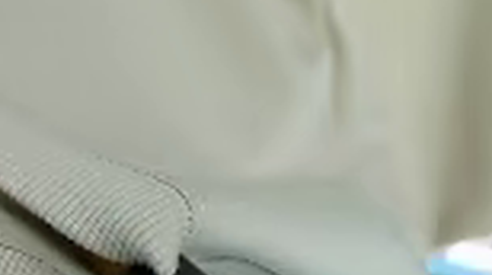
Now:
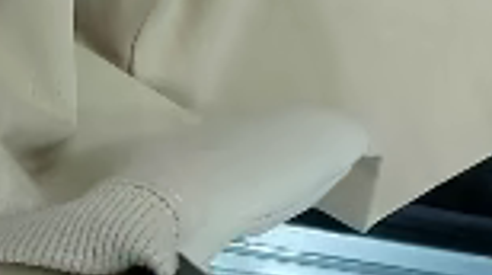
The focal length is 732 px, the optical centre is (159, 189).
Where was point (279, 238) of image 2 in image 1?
out of view
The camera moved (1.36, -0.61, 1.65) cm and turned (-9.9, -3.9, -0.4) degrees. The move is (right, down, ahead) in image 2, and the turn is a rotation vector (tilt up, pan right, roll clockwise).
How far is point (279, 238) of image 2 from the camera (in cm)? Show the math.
Same point in image 1: out of view, so can't triangulate
Estimated depth ≈ 41.2 cm
